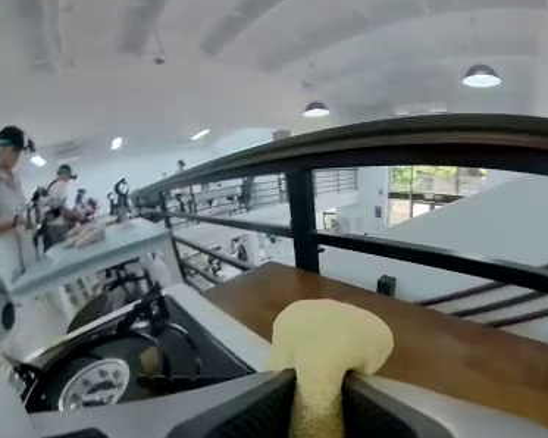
Q1. Tell me if point (x=406, y=65) is nearer to the camera than 700 centimeters. Format: JSON
A1. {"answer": true}

Q2. Compute the depth of the yellow cloth in camera coordinates. Report lengths in cm. Format: JSON
A2. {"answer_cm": 6.9}

Q3. Am I right that point (x=128, y=249) is closer to the camera than point (x=381, y=155), or not? Format: JSON
A3. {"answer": false}

